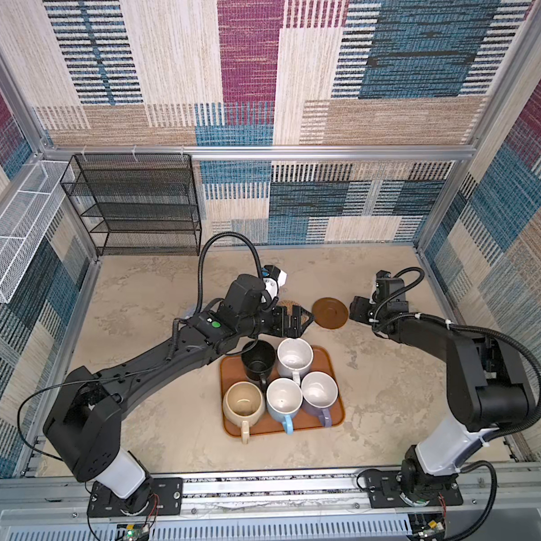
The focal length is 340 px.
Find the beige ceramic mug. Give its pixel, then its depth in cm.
(244, 402), 86.6 cm
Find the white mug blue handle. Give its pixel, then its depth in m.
(284, 395), 0.833 m
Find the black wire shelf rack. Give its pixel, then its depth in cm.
(130, 204), 111.5 cm
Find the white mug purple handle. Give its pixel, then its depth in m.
(319, 390), 0.866 m
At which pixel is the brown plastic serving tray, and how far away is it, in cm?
(265, 392), 78.8 cm
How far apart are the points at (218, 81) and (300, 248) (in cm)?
62.3
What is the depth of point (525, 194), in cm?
80.1
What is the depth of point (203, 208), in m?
1.14
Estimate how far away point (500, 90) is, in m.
0.83
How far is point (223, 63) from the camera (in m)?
0.79
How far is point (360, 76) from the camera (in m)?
0.82
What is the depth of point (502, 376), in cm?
52.5
